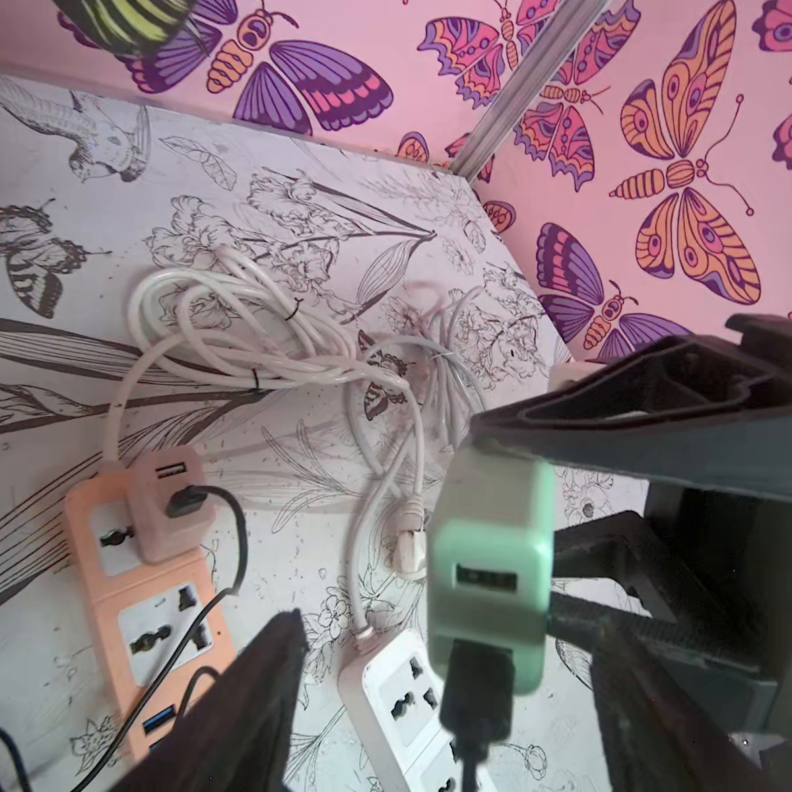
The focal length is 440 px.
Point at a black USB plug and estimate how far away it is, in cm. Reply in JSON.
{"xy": [476, 692], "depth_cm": 9.3}
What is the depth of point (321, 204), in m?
0.482
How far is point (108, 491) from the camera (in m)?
0.224
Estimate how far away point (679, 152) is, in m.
0.567
